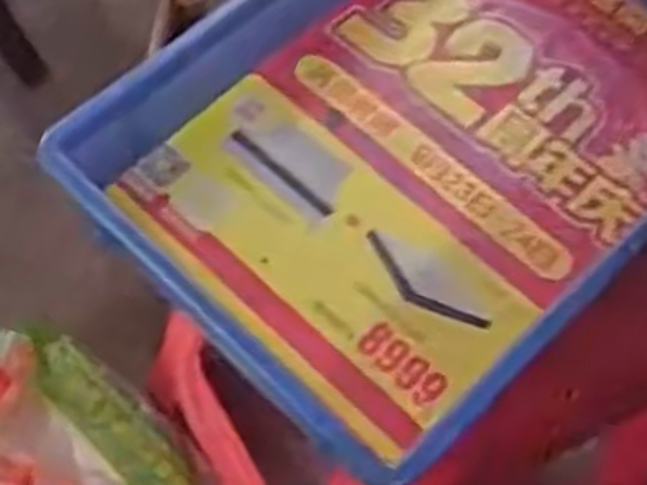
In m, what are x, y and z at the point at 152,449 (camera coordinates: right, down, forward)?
(-0.163, 0.198, 1.018)

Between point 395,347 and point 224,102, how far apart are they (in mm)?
201

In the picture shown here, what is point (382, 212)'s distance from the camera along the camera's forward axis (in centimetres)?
68.3

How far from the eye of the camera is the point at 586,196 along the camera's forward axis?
71.2cm

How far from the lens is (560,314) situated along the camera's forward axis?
59.9 cm

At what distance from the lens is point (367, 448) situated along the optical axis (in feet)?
1.81

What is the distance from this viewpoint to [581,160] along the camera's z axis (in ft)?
2.36

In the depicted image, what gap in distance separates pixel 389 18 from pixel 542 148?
0.14 m

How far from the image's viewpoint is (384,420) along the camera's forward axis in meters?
0.63

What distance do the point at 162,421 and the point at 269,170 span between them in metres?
0.43

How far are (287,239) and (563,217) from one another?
0.568ft

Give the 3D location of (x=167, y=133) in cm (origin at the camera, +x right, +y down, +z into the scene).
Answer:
(-10.1, -7.0, 69.9)

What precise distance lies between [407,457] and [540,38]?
33.8cm

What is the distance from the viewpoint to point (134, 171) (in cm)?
68.8

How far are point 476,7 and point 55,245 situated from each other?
0.59 m

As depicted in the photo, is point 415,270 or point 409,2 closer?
point 415,270

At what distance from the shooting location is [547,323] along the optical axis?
59.5 cm

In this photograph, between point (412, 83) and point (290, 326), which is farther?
point (412, 83)

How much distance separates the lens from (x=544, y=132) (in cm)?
72.8

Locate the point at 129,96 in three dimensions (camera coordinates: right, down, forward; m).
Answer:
(-0.117, -0.088, 0.650)
